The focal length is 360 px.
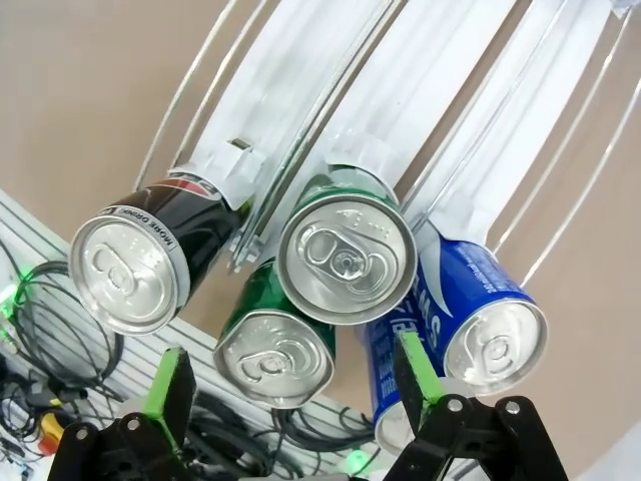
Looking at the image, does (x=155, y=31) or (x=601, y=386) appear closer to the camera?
(x=155, y=31)

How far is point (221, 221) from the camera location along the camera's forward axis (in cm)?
17.9

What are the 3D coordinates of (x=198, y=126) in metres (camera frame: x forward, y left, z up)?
(0.248, 0.090, 0.090)

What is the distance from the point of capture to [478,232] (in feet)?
0.736

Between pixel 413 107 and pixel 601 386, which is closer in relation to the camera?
pixel 413 107

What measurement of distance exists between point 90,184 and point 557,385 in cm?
51.1

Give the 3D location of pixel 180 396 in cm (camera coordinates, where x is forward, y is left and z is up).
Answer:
(11.2, 4.9, -5.1)

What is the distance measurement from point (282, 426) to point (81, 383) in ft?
1.169

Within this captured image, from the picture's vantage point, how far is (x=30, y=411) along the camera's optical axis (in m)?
0.529

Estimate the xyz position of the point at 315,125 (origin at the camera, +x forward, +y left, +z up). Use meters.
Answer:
(0.237, 0.004, 0.083)

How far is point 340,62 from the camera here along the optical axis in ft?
0.731

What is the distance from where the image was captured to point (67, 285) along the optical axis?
461mm

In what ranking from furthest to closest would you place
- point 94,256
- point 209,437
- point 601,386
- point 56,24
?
1. point 209,437
2. point 601,386
3. point 56,24
4. point 94,256

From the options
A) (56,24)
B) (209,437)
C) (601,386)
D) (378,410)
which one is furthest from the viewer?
(209,437)

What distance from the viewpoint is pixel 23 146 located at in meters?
0.253

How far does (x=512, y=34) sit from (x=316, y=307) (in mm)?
240

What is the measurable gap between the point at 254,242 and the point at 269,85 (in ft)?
0.375

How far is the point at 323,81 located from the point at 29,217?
0.502m

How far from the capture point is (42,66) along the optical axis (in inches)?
8.97

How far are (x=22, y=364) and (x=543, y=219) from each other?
0.881m

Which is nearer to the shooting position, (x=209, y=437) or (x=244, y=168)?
(x=244, y=168)

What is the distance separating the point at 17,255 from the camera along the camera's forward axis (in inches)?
17.68

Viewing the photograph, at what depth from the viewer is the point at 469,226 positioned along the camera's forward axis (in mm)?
223
